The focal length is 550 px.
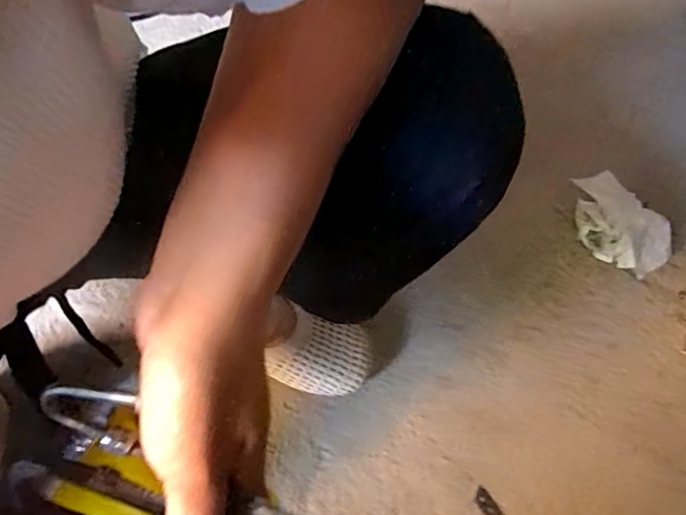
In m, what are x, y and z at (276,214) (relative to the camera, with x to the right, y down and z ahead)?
(-0.027, -0.017, 0.222)

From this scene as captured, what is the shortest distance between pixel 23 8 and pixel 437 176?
265mm

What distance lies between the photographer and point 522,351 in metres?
0.670

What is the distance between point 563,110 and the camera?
0.873 m

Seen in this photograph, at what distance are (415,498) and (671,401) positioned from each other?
0.333 meters

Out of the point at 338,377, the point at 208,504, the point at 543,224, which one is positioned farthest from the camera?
the point at 543,224

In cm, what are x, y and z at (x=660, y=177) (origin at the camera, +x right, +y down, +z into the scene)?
(47.5, -12.0, 83.6)

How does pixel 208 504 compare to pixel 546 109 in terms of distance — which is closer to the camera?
pixel 208 504

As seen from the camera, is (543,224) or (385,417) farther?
(543,224)

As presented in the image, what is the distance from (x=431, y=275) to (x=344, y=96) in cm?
49.6

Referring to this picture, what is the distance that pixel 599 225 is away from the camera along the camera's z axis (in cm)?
74.6

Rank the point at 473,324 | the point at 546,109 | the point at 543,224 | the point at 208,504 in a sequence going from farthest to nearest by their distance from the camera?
the point at 546,109 → the point at 543,224 → the point at 473,324 → the point at 208,504

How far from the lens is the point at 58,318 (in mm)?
638

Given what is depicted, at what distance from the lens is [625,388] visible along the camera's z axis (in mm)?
658

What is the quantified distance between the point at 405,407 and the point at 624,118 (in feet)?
2.038

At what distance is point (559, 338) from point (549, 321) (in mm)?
24

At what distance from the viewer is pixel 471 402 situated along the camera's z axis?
2.065ft

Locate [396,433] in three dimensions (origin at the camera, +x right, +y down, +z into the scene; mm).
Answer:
(58, 191, 605)

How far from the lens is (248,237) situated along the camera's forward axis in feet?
0.714

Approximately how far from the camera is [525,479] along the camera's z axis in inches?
23.20

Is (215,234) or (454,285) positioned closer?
(215,234)

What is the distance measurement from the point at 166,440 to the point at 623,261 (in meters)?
0.697

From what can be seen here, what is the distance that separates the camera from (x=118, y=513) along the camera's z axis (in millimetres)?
234
